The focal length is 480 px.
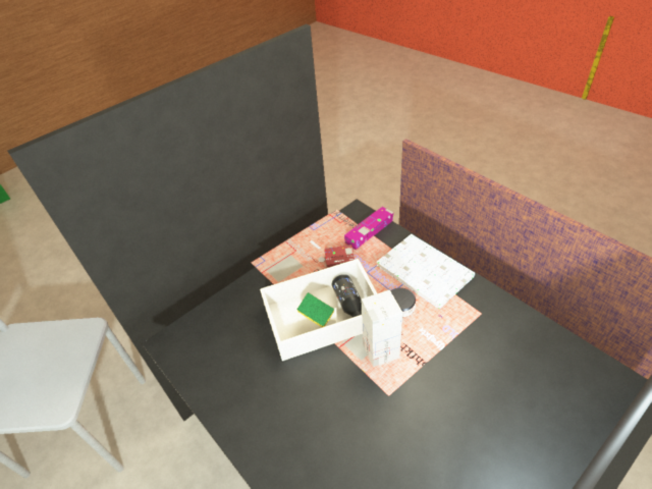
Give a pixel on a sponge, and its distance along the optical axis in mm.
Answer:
(315, 310), 1295 mm

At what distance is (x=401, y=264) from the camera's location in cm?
147.4

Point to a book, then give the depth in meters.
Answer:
(425,270), 1.450 meters

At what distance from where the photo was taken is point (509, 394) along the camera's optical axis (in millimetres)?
1176

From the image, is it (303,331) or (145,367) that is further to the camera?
(145,367)

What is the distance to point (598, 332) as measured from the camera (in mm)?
1556

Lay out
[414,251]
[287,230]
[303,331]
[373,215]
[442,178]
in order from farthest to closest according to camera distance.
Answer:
[287,230]
[442,178]
[373,215]
[414,251]
[303,331]

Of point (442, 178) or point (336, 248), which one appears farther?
point (442, 178)

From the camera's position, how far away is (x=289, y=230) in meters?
1.867

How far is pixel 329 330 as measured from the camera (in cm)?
126.7

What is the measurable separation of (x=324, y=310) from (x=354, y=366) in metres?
0.166

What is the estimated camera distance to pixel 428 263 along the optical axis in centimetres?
146.9

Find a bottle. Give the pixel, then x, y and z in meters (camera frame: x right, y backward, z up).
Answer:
(347, 295), at (0.061, -1.346, -0.144)

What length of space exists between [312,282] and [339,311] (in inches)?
4.62

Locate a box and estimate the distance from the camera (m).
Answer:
[338, 256], 1.501 m

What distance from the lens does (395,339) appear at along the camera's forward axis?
47.13 inches

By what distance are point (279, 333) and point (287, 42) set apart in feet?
2.792

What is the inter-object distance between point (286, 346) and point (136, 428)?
1.153m

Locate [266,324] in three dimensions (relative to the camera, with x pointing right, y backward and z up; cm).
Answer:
(-17.1, -137.7, -23.0)

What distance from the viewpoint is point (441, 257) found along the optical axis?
1.483 metres

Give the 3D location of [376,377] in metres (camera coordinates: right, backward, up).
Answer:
(0.130, -1.233, -0.342)
